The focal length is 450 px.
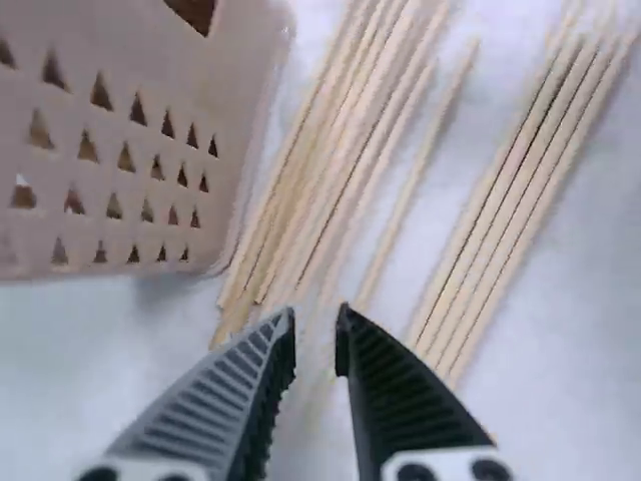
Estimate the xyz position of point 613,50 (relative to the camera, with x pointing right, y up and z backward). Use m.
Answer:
(0.114, 0.075, -0.175)

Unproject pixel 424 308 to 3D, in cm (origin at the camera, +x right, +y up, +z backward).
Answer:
(4.4, -2.8, -19.2)

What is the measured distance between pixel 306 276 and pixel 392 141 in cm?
7.2

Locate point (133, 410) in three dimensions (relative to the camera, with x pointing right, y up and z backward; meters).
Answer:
(-0.098, -0.088, -0.237)

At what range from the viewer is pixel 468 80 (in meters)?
0.193

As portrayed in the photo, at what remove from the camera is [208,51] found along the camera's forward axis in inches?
6.72

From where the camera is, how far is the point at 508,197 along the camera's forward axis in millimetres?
183

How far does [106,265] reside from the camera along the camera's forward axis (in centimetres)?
15.1

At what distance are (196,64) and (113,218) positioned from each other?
6.4 centimetres

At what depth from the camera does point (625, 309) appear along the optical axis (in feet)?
0.552

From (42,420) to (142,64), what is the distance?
0.219 m

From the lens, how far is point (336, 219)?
207mm

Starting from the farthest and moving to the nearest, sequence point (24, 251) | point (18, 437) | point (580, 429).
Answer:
point (18, 437) → point (580, 429) → point (24, 251)

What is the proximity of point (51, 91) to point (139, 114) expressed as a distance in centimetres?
3.2

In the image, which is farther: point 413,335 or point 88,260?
point 413,335

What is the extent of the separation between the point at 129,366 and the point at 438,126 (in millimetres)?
195

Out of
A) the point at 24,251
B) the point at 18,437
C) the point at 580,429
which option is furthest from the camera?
the point at 18,437

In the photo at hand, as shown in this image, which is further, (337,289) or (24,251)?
(337,289)

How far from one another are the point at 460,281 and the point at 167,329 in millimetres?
147

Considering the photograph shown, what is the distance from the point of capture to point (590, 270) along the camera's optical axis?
0.173 metres

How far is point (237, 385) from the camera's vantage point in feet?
0.325

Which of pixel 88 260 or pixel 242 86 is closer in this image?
pixel 88 260

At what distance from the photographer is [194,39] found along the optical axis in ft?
0.531
